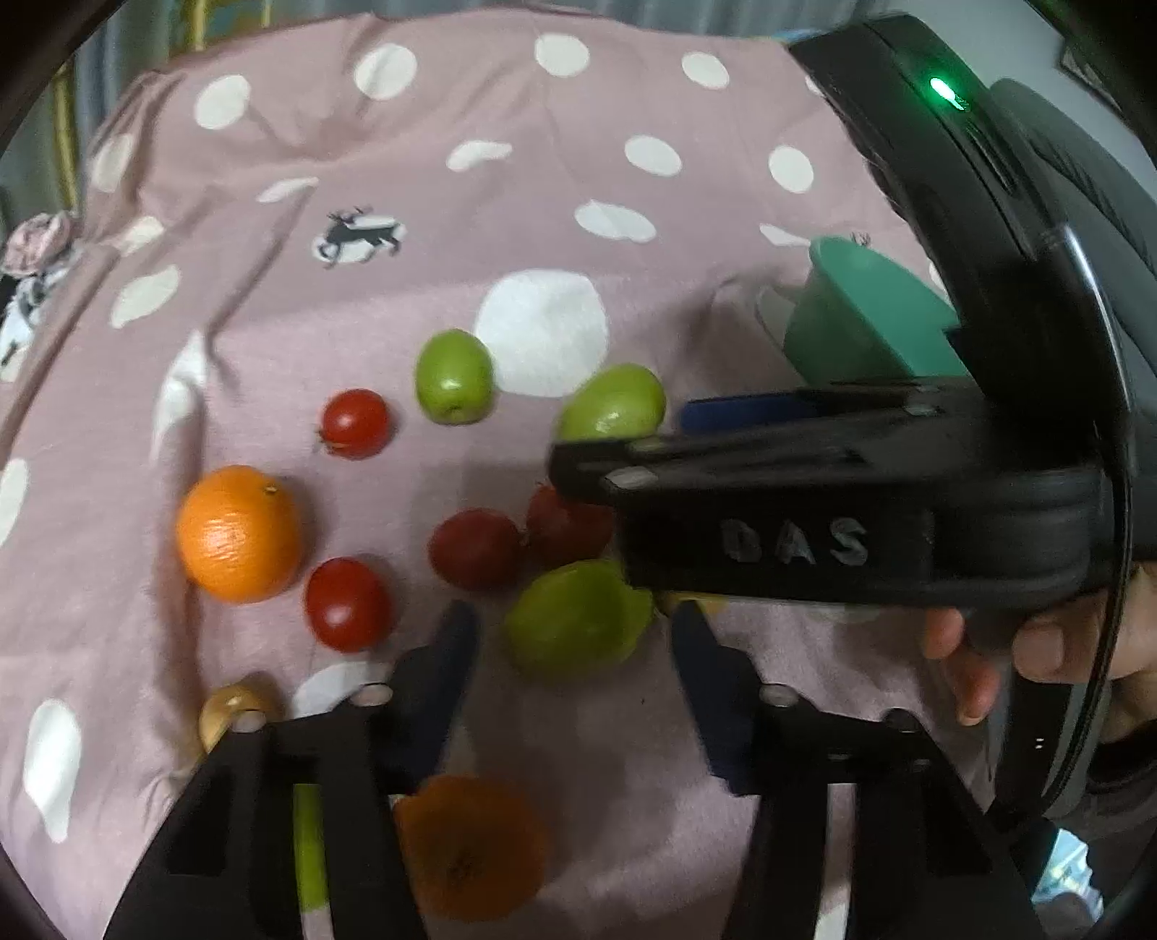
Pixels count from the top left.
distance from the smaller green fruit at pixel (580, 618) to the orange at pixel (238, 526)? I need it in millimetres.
Somewhere around 104 millimetres.
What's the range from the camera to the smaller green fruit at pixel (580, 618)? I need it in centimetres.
The camera is 12 centimetres from the smaller green fruit at pixel (580, 618).
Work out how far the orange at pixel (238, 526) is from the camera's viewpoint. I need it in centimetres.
Somewhere near 10 centimetres.
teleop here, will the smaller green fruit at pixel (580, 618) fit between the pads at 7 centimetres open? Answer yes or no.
yes
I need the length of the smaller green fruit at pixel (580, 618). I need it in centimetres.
Around 4 centimetres long.
